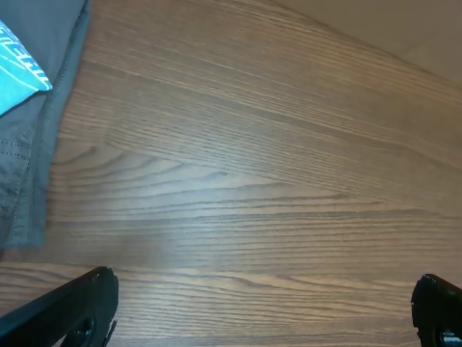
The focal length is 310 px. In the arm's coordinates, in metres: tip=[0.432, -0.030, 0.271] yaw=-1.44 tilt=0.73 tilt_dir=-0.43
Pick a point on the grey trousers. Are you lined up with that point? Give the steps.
Grey trousers: pixel (7, 150)
Going straight down, the gripper lands at: (156, 237)
Offset right in the image ≈ -0.120 m
Offset up in the image ≈ 0.069 m
Image right, in the arm's axes = (cos(yaw), sin(yaw)) = (cos(-1.44), sin(-1.44)) = (0.130, -0.991)
Image up, in the arm's axes = (-sin(yaw), cos(yaw)) = (0.991, 0.130)
Move = offset right × image right + offset up × image up = -0.120 × (0.130, -0.991) + 0.069 × (0.991, 0.130) = (0.053, 0.128) m
Target = tip + move = (0.432, -0.030) + (0.053, 0.128) = (0.485, 0.098) m
Distance to move = √(0.053² + 0.128²) = 0.139 m
Lined up (within 0.02 m)? 0.139 ≥ 0.02, so no
